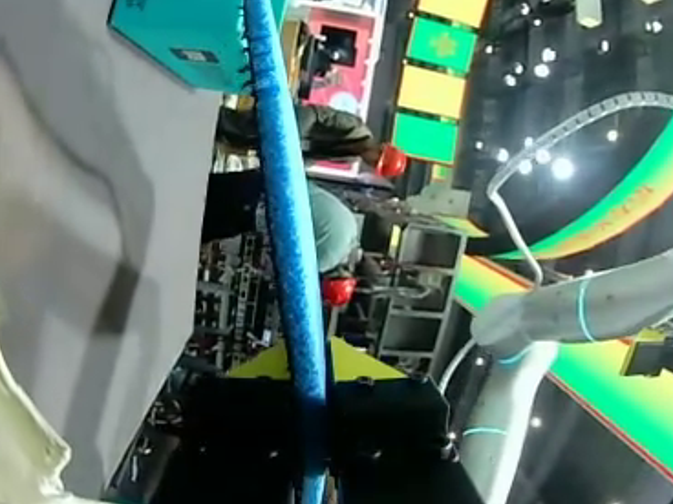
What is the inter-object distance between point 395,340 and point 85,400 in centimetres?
237.7

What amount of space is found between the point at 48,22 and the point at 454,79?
24.010 feet

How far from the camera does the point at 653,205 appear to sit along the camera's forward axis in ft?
10.863

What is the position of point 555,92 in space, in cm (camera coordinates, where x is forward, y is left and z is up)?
(499.6, -346.8, 239.5)

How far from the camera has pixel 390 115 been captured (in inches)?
256.18

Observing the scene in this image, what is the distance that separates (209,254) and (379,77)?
510.7 centimetres

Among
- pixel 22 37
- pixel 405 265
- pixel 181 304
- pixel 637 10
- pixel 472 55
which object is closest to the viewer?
pixel 22 37

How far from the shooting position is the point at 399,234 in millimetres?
2506

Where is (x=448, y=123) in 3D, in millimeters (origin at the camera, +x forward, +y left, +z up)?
(6686, -2104, 2349)

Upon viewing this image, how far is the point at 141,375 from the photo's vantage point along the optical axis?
0.587 m

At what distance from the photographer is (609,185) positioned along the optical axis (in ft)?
13.255

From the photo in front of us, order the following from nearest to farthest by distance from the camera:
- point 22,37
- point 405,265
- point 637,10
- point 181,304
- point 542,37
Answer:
1. point 22,37
2. point 181,304
3. point 405,265
4. point 637,10
5. point 542,37

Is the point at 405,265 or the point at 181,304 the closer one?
the point at 181,304

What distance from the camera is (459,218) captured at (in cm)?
696.1

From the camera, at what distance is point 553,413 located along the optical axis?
177.73 inches

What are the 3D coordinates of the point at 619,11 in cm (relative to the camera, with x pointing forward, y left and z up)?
(347.1, -396.4, 312.1)

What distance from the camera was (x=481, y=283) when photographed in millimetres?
5601

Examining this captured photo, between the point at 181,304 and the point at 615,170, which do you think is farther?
the point at 615,170

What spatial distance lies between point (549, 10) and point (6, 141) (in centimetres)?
711.4

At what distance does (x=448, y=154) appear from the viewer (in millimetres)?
6844

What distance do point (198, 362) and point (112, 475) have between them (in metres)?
2.293

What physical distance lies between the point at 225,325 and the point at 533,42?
6.434 metres

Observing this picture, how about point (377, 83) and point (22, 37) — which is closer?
point (22, 37)
